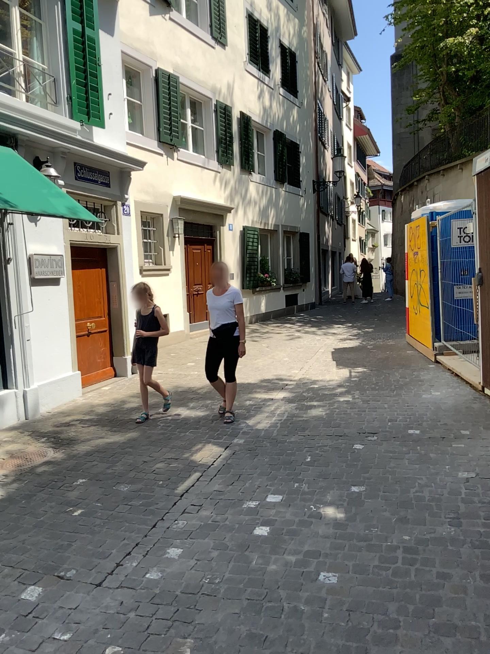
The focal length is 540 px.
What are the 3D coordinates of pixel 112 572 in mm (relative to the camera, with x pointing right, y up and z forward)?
(-710, -1311, 2887)

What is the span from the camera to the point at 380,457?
4.26 metres

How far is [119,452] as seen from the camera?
4684 mm

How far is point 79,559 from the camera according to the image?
3.02m

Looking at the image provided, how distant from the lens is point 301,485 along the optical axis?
151 inches

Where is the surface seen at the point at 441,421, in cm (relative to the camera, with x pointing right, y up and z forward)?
(179, -88, 498)

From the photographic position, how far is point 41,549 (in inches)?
123

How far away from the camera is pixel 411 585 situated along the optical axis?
2.58 meters

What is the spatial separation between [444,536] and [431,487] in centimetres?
65

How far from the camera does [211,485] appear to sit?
13.0 ft

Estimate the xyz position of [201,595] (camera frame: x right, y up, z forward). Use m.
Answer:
(-0.22, -1.31, 2.64)

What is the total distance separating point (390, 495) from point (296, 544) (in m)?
0.85

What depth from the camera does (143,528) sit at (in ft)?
11.0

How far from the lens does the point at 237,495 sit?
12.3ft

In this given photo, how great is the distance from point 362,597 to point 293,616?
0.34m
